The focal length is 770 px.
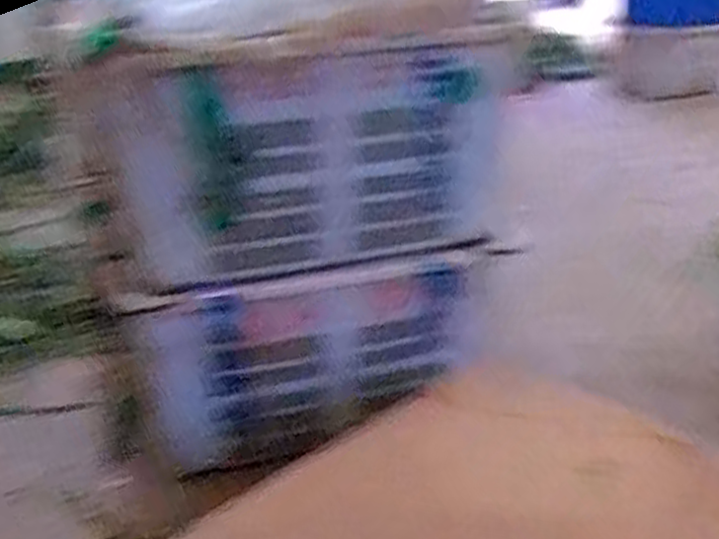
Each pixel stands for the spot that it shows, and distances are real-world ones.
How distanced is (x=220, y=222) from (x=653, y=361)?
1243 millimetres

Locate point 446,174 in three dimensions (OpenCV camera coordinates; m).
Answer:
(0.141, -0.154, 1.246)

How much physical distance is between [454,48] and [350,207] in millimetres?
293

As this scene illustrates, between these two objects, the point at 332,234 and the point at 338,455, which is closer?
the point at 338,455

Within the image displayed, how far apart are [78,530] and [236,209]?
610 millimetres

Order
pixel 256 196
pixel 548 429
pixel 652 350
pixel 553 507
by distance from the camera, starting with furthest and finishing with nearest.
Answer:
pixel 652 350 > pixel 256 196 > pixel 548 429 > pixel 553 507

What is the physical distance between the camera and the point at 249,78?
1.039m

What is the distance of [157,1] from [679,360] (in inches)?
55.55

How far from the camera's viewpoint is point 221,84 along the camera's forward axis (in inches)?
40.40

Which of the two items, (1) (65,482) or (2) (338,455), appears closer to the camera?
(2) (338,455)

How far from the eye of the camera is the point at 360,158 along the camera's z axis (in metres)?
1.172

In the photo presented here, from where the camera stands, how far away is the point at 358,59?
1069mm

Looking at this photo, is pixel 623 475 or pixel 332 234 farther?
pixel 332 234

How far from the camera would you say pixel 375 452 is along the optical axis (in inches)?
27.65

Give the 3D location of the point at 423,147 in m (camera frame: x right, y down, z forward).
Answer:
(0.100, -0.192, 1.214)

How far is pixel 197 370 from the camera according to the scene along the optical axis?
48.25 inches

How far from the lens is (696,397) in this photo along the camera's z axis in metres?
1.819

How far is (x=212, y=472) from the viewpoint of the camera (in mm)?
1301

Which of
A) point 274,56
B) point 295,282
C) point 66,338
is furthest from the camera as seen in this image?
point 66,338

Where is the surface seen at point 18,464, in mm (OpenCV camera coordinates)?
(-569, 325, 1258)

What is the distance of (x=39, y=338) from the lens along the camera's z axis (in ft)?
5.078

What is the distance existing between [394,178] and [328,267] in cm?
17.5

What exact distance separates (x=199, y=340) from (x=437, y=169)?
46.2 cm
